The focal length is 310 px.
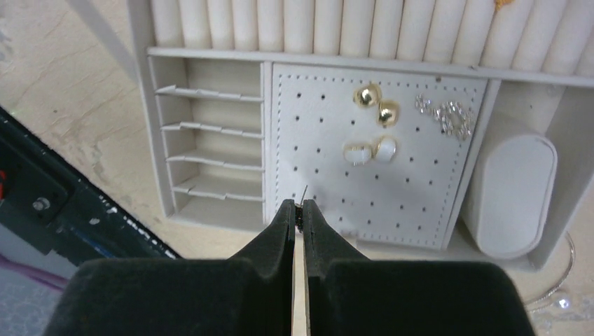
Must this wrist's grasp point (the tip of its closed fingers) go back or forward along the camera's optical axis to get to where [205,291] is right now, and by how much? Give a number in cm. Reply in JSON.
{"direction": "back", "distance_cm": 11.8}

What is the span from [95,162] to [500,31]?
1.079 ft

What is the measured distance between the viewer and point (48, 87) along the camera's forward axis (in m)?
0.260

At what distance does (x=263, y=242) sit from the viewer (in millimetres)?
90

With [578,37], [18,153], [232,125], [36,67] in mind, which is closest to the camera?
[578,37]

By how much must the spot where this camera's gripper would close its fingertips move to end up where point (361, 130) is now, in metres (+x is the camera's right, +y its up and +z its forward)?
(0.032, 0.037, 0.006)

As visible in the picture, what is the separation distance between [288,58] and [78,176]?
10.71 inches

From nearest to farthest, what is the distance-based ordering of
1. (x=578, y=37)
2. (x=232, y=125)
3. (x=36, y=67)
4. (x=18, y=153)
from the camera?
1. (x=578, y=37)
2. (x=232, y=125)
3. (x=36, y=67)
4. (x=18, y=153)

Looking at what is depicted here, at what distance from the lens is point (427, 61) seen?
0.469ft

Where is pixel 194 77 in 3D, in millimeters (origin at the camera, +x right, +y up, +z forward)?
(-68, 60, 190)

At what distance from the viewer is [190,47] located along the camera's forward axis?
15.5 centimetres

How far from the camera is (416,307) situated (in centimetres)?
3.1

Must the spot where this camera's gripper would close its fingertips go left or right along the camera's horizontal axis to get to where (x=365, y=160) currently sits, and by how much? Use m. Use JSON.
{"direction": "right", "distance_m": 0.034}

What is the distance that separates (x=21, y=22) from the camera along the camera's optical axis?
238 mm

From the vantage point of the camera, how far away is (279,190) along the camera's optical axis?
175mm

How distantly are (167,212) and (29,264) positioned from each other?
1.010 feet

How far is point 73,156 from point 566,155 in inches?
14.87

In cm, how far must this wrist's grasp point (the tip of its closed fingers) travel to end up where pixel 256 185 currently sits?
5.4

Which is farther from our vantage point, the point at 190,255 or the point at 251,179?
the point at 190,255

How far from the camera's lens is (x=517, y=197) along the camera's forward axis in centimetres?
14.9

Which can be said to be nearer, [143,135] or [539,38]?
[539,38]

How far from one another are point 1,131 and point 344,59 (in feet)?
1.088

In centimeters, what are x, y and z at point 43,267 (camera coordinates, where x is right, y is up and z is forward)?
(-31.0, -11.3, 35.9)

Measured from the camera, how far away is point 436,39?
0.454 feet

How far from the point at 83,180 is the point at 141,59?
0.700 feet

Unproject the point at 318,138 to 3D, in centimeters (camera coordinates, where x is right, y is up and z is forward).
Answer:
(0.8, 1.8, 16.1)

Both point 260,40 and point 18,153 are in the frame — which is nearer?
point 260,40
